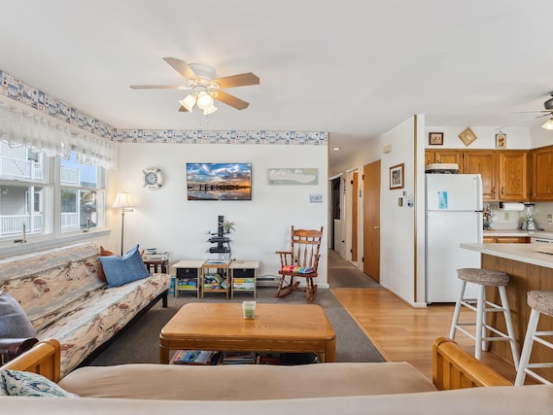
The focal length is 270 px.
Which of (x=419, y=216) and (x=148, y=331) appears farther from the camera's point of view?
(x=419, y=216)

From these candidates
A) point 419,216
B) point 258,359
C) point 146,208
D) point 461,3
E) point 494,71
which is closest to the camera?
point 461,3

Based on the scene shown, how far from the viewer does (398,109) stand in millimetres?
3287

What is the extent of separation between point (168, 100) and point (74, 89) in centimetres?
92

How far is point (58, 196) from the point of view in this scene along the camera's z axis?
2980 millimetres

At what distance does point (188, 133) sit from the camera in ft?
13.8

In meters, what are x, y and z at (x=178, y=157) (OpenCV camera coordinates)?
(-1.57, -0.79, 4.19)

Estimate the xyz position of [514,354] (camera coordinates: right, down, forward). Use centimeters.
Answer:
(177, 109, 205)

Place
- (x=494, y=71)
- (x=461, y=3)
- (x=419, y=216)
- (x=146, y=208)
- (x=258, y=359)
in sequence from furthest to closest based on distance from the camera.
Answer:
(x=146, y=208) > (x=419, y=216) > (x=494, y=71) > (x=258, y=359) > (x=461, y=3)

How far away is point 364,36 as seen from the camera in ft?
6.09

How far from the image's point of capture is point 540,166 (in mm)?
3985

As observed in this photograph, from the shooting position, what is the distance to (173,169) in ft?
13.7

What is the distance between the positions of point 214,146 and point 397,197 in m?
2.89

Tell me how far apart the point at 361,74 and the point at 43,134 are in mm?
3139

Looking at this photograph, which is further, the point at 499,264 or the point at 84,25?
the point at 499,264

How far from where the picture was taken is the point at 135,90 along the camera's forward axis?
270 cm

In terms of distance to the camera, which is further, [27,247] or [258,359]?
[27,247]

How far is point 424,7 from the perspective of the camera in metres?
1.59

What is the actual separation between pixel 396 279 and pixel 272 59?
3.40 m

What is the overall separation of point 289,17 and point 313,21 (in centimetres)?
16

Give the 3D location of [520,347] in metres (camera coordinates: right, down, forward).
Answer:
(1.93, 1.11, 2.19)

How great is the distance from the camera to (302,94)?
281 centimetres

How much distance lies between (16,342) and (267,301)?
2.58 m
